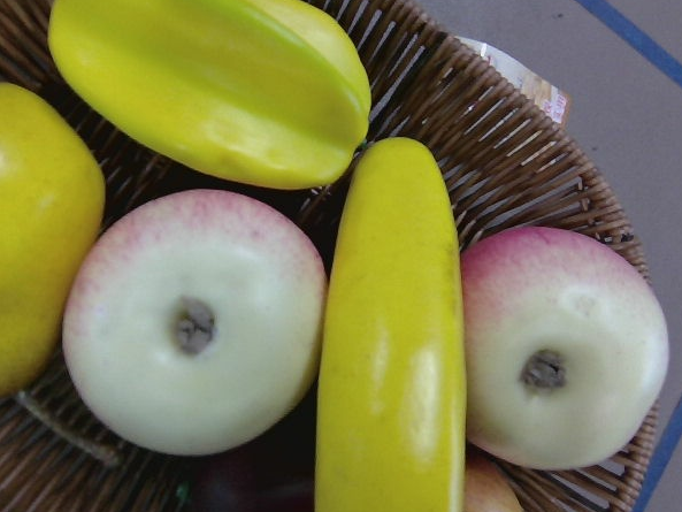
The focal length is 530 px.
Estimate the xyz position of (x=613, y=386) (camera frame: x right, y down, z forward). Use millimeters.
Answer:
(80, 38, 157)

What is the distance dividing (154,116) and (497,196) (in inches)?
5.51

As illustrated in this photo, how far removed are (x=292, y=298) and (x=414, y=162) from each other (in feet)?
0.196

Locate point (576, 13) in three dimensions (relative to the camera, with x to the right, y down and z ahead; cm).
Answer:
(11.3, -11.6, 25.6)

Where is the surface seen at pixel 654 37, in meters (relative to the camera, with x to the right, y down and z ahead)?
(0.156, -0.109, 0.266)

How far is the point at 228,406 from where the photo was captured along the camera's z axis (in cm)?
13.9

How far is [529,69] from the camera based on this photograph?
0.245 m

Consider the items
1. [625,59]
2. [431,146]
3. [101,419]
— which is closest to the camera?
[101,419]

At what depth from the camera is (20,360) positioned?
0.522 ft

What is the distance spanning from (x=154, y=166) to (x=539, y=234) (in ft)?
0.468

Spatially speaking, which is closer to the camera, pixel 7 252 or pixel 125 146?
pixel 7 252

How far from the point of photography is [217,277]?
0.139m

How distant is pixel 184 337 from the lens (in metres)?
0.137

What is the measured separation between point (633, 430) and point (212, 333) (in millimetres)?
129

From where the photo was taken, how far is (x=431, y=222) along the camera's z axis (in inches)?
5.93

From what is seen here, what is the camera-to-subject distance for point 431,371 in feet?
0.417

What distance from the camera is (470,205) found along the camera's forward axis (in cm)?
23.2

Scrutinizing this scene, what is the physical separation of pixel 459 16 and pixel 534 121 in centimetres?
7.3

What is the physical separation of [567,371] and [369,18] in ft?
0.450

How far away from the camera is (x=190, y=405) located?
137mm

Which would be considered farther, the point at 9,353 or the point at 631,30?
the point at 631,30

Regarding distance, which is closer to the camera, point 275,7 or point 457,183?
point 275,7

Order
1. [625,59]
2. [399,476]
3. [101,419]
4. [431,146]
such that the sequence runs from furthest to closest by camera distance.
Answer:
[625,59] > [431,146] > [101,419] > [399,476]
